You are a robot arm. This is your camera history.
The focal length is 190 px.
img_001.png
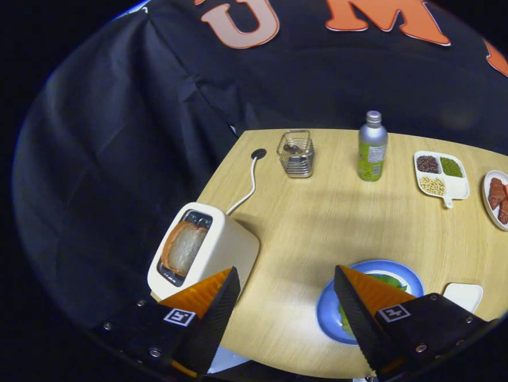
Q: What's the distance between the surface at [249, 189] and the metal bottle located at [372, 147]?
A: around 35.4 centimetres
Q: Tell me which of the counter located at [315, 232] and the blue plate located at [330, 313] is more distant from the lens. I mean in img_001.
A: the counter
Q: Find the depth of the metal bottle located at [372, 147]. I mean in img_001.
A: around 31.5 centimetres
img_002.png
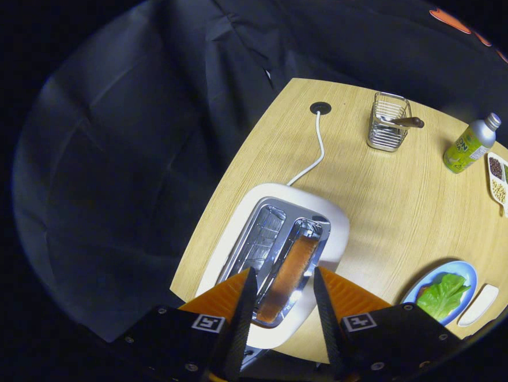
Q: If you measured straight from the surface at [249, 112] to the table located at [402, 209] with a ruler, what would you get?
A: around 79.7 centimetres
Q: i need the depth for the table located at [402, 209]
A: around 27.8 centimetres
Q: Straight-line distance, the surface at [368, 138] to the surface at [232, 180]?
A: around 32.8 centimetres
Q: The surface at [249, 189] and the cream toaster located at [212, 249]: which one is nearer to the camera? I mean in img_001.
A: the cream toaster located at [212, 249]
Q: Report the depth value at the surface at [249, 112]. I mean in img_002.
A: around 84.0 centimetres
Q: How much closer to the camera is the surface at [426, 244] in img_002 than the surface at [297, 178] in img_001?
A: 27.7 centimetres
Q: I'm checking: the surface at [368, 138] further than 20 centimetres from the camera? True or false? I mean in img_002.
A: true
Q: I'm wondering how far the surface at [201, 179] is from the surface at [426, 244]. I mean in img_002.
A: around 77.8 centimetres
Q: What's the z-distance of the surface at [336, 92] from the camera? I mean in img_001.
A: around 51.4 centimetres
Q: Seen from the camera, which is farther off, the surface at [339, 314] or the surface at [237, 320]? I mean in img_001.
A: the surface at [237, 320]
